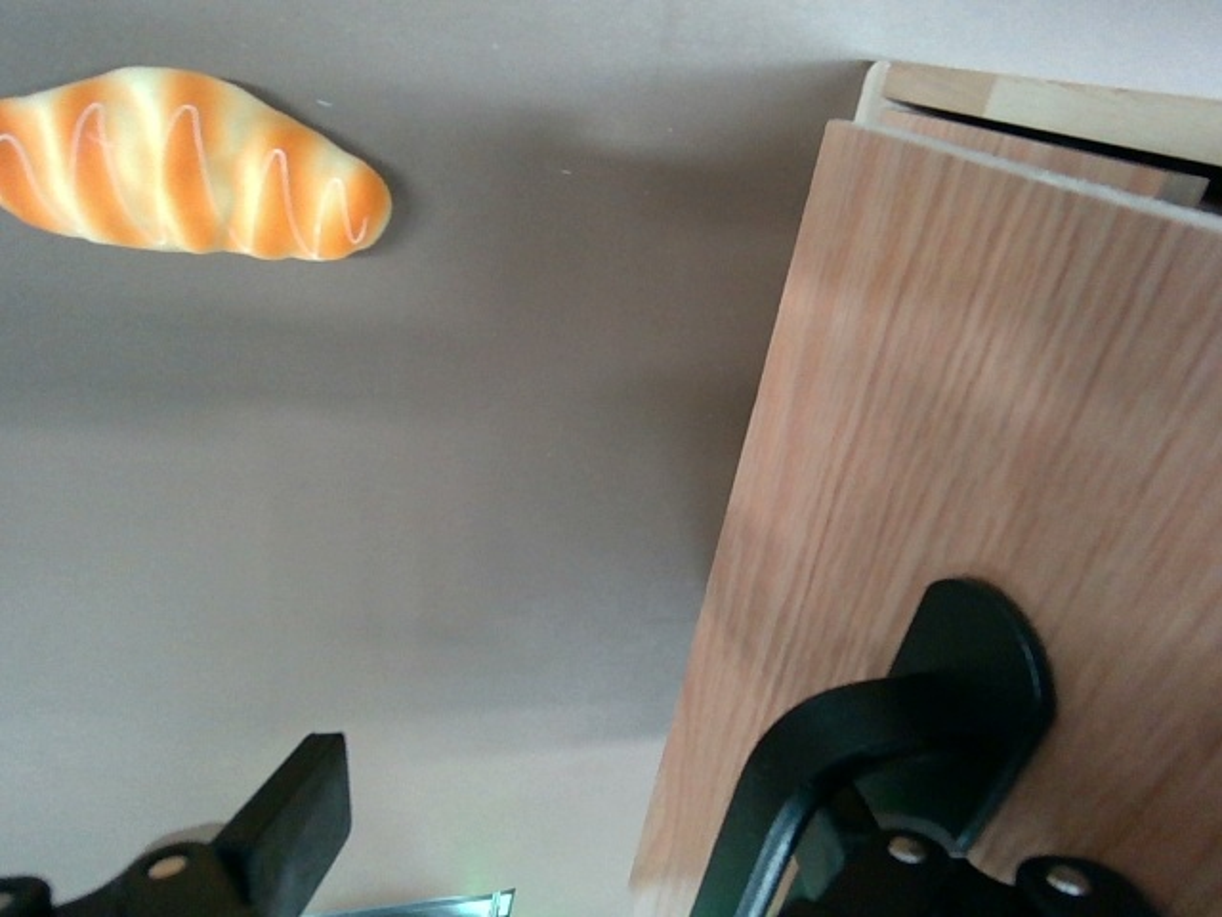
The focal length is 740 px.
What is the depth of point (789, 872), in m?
0.142
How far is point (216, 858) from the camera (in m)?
0.103
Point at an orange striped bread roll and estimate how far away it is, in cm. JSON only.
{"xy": [188, 165], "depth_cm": 24.8}
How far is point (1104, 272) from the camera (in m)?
0.114
